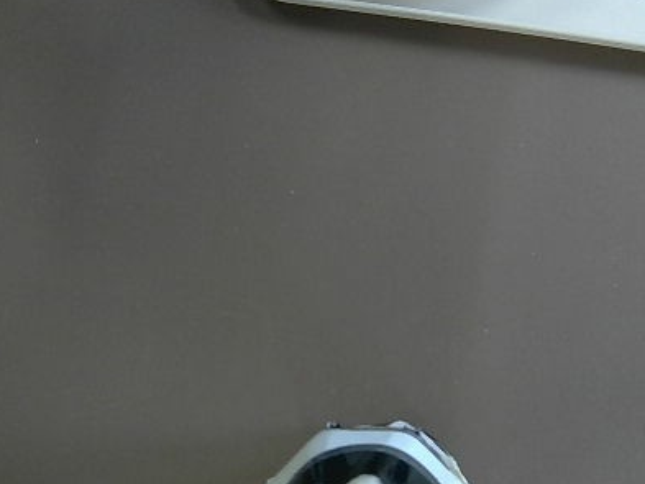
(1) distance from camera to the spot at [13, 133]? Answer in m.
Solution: ~0.433 m
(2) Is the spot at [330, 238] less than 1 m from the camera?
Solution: yep
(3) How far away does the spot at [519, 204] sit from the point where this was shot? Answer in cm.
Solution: ~38.3 cm
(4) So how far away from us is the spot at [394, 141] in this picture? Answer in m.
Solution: ~0.400 m
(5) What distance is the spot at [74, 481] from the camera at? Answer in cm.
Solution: ~38.2 cm
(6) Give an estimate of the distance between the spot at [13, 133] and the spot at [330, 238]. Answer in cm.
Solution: ~18.9 cm
